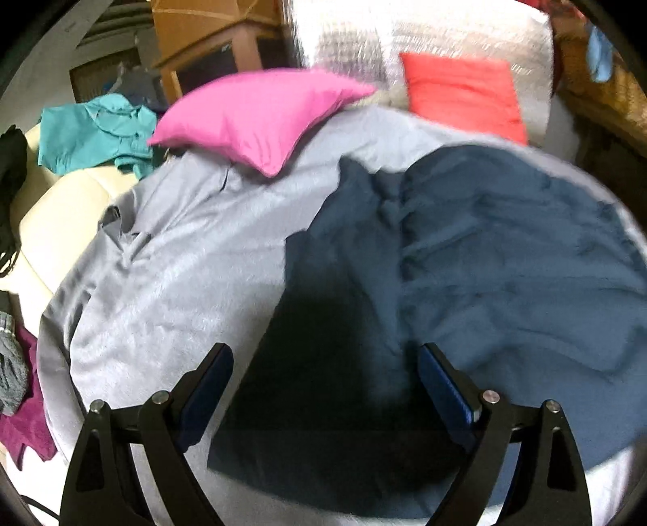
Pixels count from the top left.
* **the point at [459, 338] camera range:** 11.0 centimeters
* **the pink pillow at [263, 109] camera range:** 32.9 centimeters
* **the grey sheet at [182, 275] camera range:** 27.0 centimeters
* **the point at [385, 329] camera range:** 12.4 centimeters
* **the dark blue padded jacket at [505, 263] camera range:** 12.8 centimeters
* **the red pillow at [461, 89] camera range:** 50.3 centimeters
